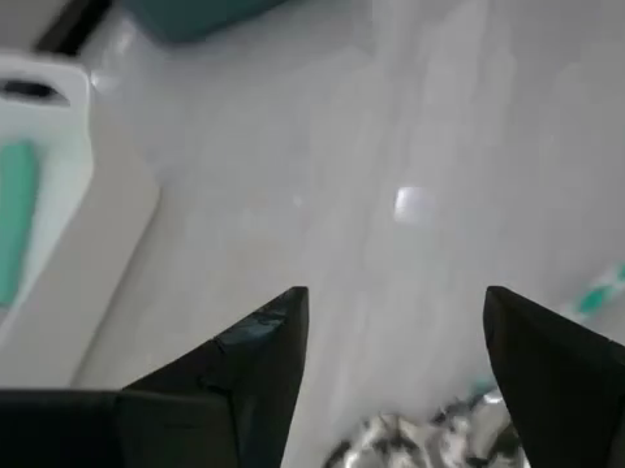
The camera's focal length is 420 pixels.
Input: Range to the spot at pixel (250,43)? Round it. Don't use digits.
Output: Thirty-one centimetres.
Input: Give me the depth of the spot at pixel (603,294). Round it. Don't use digits.
Output: Nineteen centimetres.
Input: Tell me how far into the scene the spot at pixel (356,173) sits, measured from the camera. Round it. Don't use digits.
Output: Twenty-five centimetres.
Input: how far away is the spot at pixel (421,100) from the camera in this shot
Round it. Don't use digits.
Output: Twenty-six centimetres.
Input: distance camera the spot at pixel (108,311)
Round it. Don't use digits.
Output: Twenty-four centimetres.
